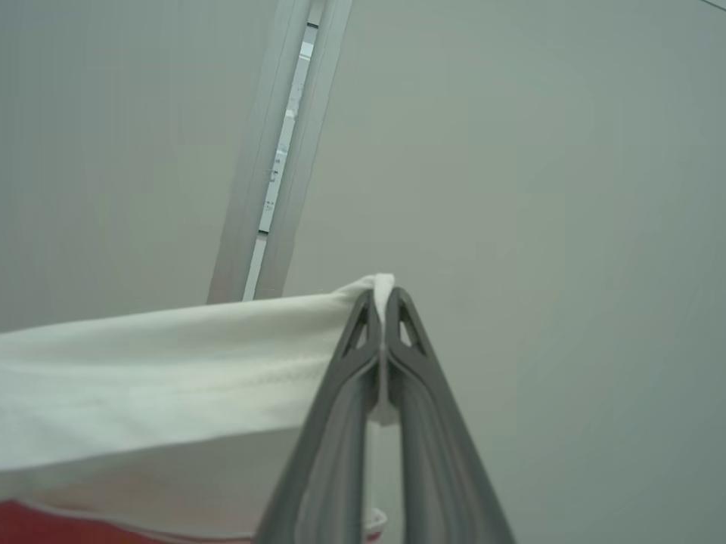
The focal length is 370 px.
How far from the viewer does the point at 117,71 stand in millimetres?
448

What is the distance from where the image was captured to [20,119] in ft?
1.447

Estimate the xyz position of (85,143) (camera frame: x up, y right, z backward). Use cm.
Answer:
(15.6, -33.6, -44.8)

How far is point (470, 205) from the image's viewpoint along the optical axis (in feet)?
1.580

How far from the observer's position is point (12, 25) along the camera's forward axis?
437 millimetres

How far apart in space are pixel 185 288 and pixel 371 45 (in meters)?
0.385

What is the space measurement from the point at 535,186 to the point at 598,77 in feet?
0.583

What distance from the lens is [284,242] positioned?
46.7cm

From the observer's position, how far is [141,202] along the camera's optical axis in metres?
0.455

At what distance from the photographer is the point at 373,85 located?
1.543 ft

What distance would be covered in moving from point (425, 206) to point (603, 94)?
294mm

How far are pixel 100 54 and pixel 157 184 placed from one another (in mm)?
175

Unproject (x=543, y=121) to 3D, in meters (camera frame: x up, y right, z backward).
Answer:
(0.202, 0.241, -0.486)

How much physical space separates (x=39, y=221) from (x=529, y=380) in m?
0.650

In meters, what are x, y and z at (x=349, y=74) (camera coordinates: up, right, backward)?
(0.251, -0.016, -0.468)

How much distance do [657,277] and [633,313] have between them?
0.205ft

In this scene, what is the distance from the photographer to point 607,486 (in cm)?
49.9

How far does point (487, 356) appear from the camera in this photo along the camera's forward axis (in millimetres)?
487
